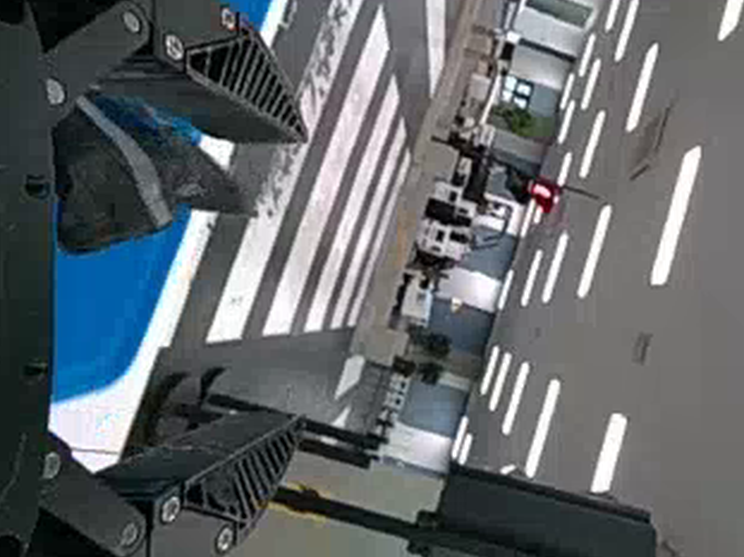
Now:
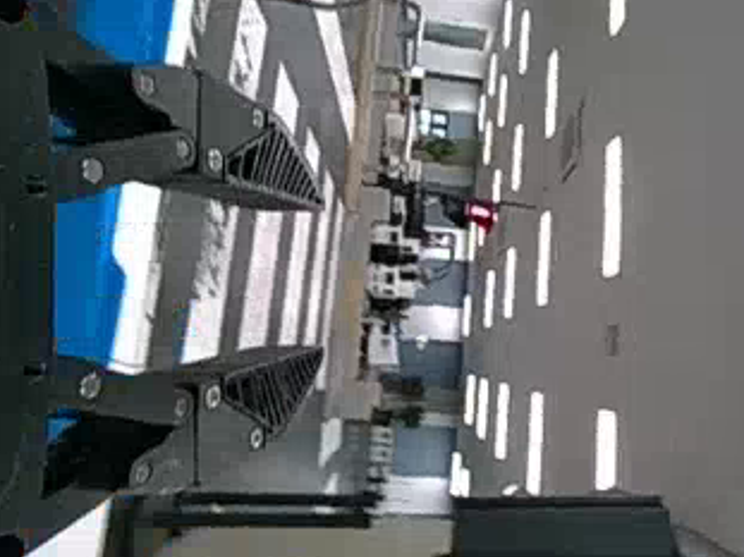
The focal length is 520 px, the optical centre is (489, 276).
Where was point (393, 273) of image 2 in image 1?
[444, 232]
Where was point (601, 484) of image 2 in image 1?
[596, 485]
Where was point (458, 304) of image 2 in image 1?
[500, 276]
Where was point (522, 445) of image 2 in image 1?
[529, 427]
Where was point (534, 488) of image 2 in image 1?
[531, 472]
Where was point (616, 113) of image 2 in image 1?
[701, 122]
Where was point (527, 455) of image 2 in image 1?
[532, 437]
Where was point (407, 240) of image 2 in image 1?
[465, 202]
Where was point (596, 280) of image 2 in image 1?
[642, 285]
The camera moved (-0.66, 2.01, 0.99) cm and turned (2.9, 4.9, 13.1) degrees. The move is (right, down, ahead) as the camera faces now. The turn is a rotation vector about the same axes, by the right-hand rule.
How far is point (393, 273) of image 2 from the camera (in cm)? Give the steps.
Same point in image 1: (444, 232)
Lens distortion: small
Without the rotation = (444, 232) rotated by (-2.9, -4.9, -13.1) degrees = (393, 274)
Disparity in y = 274 - 273 = 1 px, too small to triangulate
Depth ≈ 839.0 cm
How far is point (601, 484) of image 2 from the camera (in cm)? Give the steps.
Same point in image 1: (596, 485)
Lens distortion: small
Without the rotation = (596, 485) rotated by (-2.9, -4.9, -13.1) degrees = (600, 487)
Disparity in y = 487 - 484 = 3 px, too small to triangulate
Depth ≈ 417.6 cm
